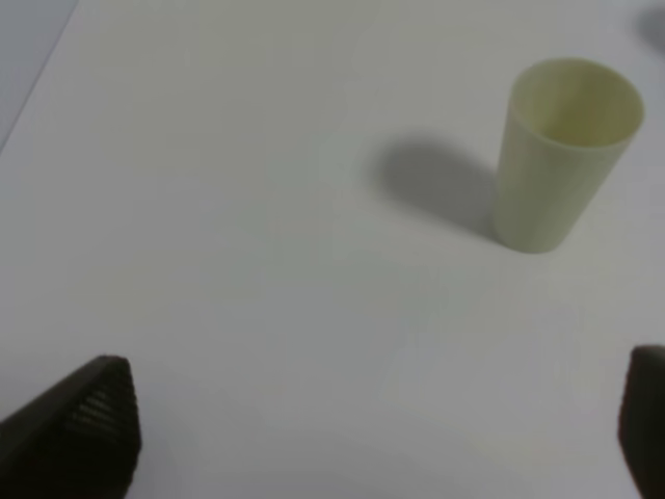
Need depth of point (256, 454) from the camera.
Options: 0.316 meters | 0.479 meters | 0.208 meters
0.316 meters
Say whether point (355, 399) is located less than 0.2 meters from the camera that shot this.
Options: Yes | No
No
